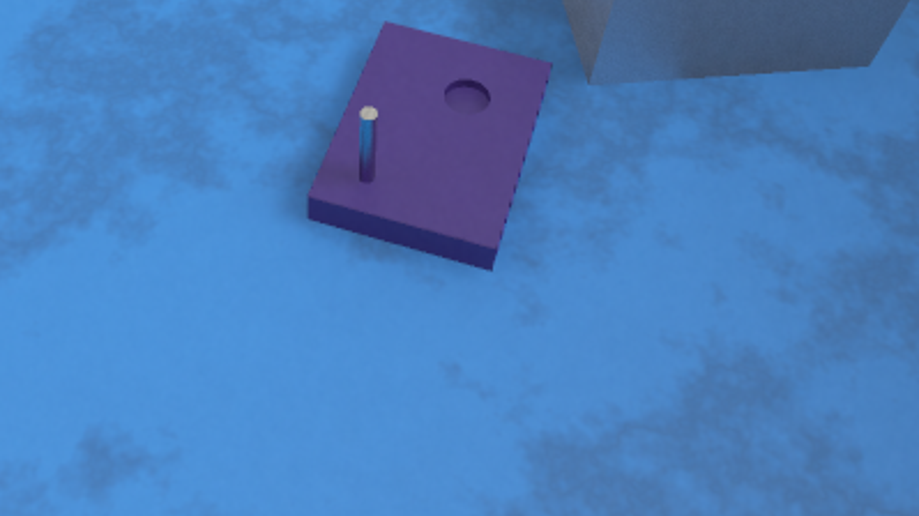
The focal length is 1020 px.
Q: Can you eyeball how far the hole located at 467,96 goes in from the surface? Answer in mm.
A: 5
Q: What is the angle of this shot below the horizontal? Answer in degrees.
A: 58
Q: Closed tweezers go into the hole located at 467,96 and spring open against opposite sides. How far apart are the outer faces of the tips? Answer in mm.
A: 20
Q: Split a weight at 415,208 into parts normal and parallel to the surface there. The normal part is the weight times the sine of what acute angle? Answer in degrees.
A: 90
